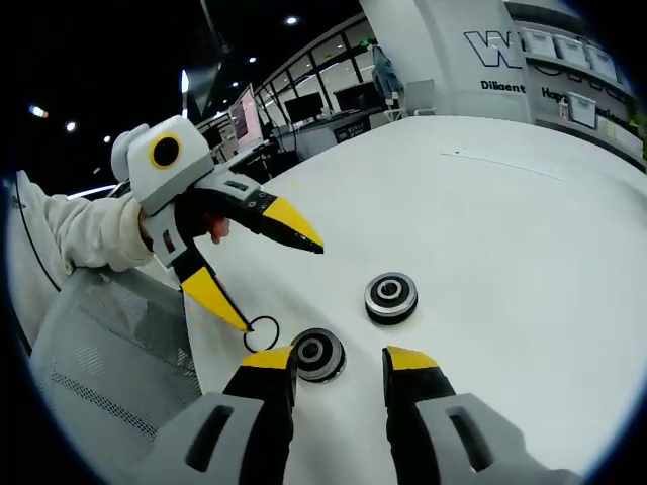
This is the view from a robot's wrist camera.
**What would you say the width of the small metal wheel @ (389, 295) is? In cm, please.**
Around 4.0 cm.

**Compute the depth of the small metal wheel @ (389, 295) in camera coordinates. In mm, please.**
Around 158 mm.

